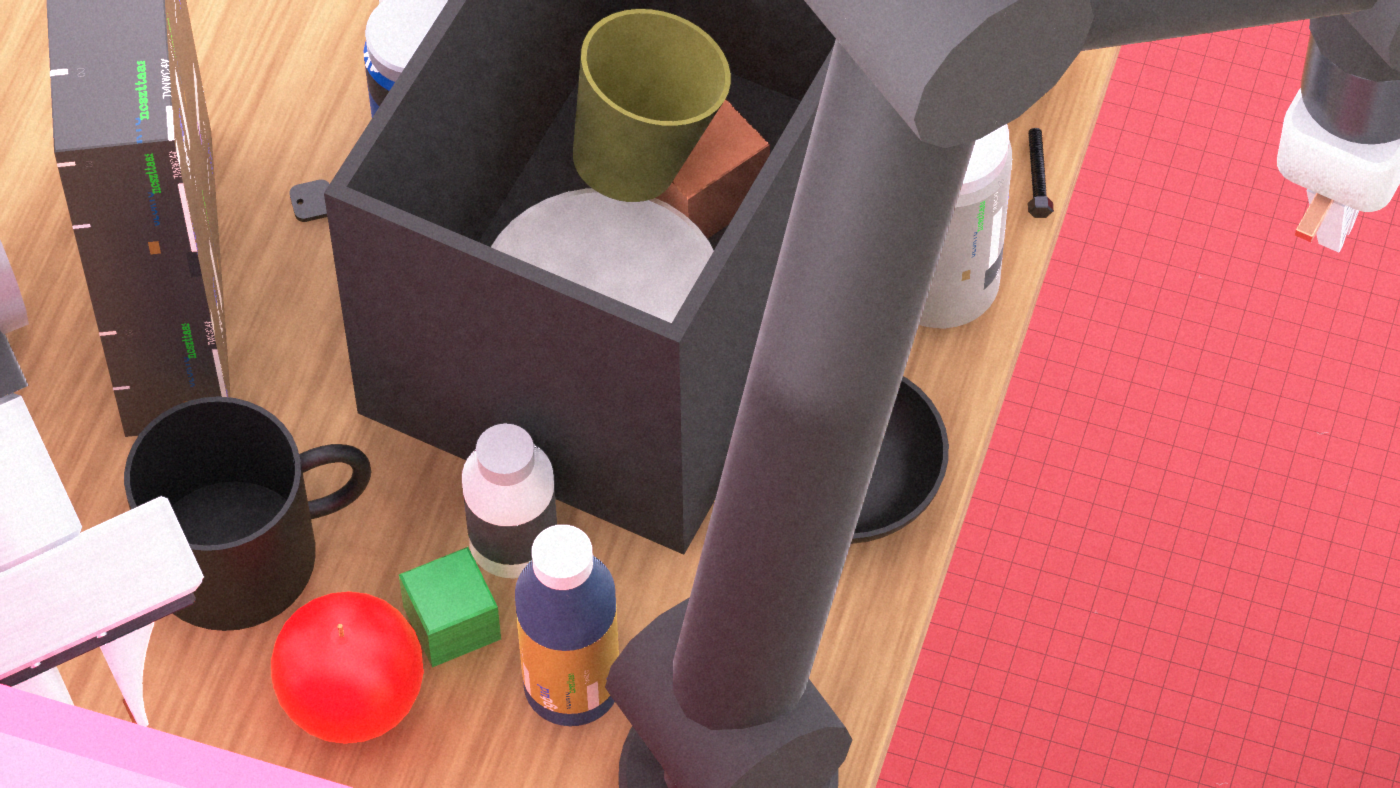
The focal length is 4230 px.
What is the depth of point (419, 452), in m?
2.306
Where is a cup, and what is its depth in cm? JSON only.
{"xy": [644, 101], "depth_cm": 232.6}
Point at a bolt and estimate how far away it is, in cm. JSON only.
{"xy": [1038, 177], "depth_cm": 238.3}
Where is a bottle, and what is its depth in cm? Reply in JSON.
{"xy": [507, 499], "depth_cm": 220.2}
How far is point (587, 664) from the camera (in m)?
2.164
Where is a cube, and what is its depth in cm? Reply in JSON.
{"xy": [450, 606], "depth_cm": 221.3}
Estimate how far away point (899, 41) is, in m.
1.638
